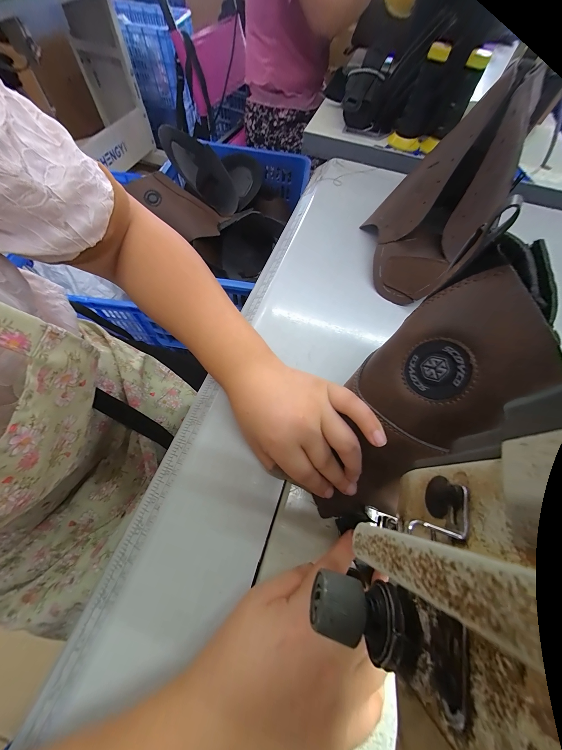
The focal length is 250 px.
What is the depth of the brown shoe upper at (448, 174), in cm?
31.9
